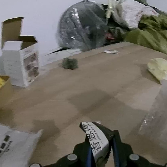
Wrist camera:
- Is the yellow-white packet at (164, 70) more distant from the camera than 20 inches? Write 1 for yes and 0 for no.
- 0
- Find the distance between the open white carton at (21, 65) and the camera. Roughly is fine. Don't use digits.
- thirteen inches
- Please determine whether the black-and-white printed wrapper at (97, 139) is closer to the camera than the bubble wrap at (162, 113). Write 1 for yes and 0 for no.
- 1
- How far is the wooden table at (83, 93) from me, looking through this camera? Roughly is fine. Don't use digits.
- thirteen inches
